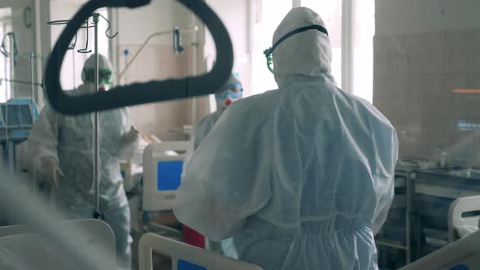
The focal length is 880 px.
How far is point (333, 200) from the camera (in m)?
4.456
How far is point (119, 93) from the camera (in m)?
2.959
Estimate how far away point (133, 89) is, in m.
2.957
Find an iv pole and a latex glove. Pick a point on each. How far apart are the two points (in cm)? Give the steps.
Iv pole: pixel (97, 128), depth ≈ 371.0 cm
Latex glove: pixel (52, 171), depth ≈ 383.0 cm
Offset across the image ≈ 28.3 cm
Depth offset = 383.0 - 371.0 = 12.0 cm
Straight-line distance = sqrt(offset across the image^2 + depth offset^2) = sqrt(28.3^2 + 12.0^2) = 30.7 cm
